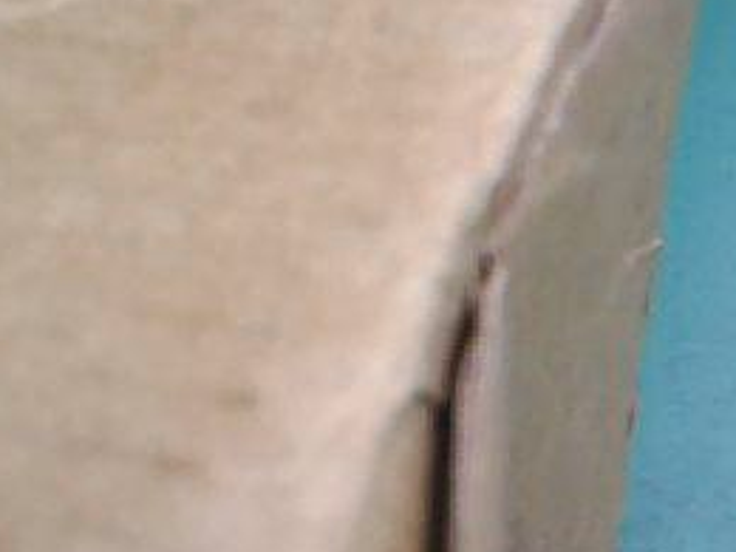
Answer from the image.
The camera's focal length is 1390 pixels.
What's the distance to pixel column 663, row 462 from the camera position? About 25.8 cm.
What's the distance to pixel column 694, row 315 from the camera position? About 27.3 cm.
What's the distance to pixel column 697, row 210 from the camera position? About 28.5 cm.
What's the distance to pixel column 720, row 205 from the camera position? About 28.5 cm.
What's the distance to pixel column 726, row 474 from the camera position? About 25.6 cm.
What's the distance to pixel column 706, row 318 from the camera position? About 27.2 cm.
